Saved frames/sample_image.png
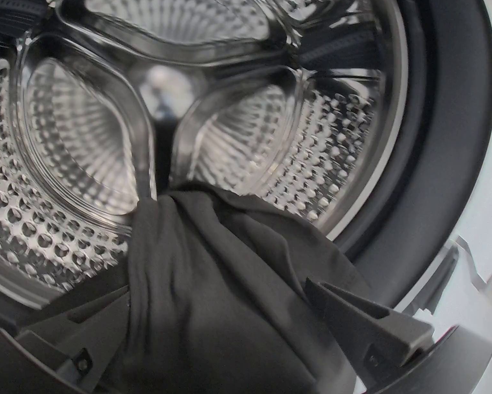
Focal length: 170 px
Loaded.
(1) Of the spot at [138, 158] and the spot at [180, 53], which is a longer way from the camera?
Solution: The spot at [138, 158].
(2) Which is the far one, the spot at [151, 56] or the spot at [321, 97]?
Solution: The spot at [321, 97].
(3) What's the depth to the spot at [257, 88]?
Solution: 23.9 cm.
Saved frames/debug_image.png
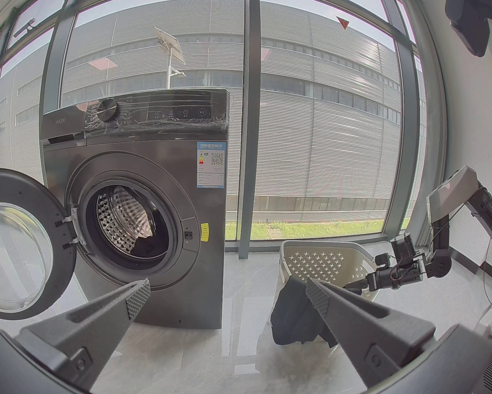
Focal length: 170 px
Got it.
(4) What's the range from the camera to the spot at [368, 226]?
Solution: 142.8 cm.
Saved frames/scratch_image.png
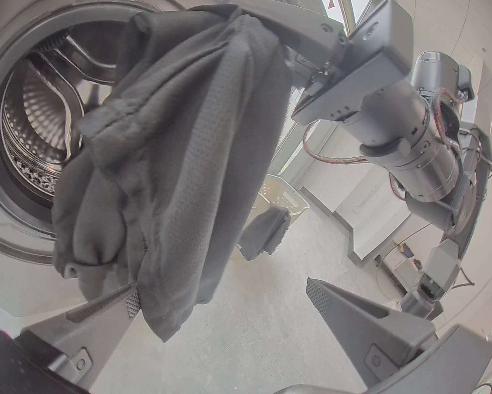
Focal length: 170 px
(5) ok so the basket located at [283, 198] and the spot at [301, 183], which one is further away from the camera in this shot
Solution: The spot at [301, 183].
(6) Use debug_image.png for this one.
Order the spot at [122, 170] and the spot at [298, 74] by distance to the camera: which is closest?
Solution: The spot at [122, 170].
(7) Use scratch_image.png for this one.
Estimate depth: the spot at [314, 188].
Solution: 233.6 cm.
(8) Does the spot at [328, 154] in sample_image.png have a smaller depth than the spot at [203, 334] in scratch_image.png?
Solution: Yes.
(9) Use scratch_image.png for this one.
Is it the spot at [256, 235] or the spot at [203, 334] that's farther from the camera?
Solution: The spot at [256, 235].
